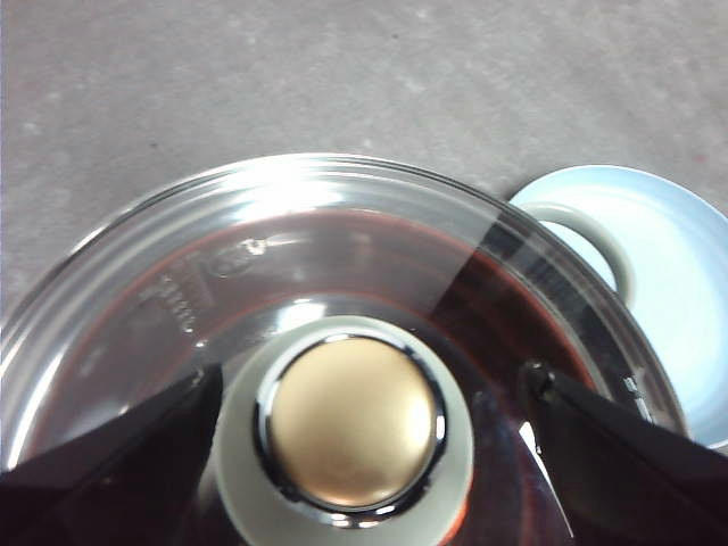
depth check: point (x=305, y=33) beyond point (x=675, y=375)? Format: JSON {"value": true}
depth check: point (x=253, y=473) beyond point (x=661, y=106)? Format: JSON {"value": false}
depth check: point (x=521, y=139) beyond point (x=584, y=431)? Format: JSON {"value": true}
please estimate depth for point (x=552, y=75)
In mm, please. Format: JSON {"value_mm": 457}
How far are point (x=661, y=106) and point (x=253, y=473) from each other? In mm, please. Format: JSON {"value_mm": 469}
